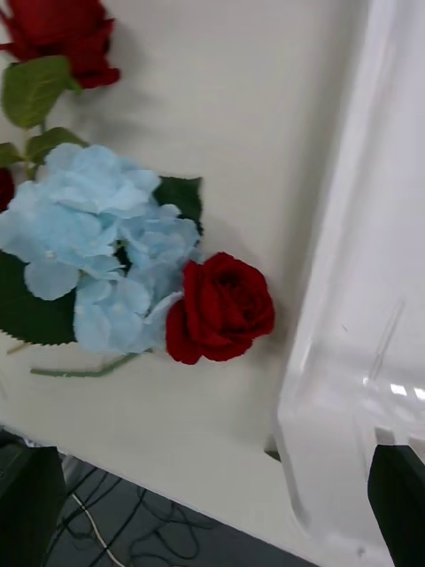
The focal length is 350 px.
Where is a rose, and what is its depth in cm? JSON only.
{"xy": [223, 306], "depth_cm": 24.8}
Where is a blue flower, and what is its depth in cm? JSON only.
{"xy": [96, 180], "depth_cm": 23.4}
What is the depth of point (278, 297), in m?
0.296
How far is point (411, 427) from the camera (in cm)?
28.1
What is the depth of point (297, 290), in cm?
29.0
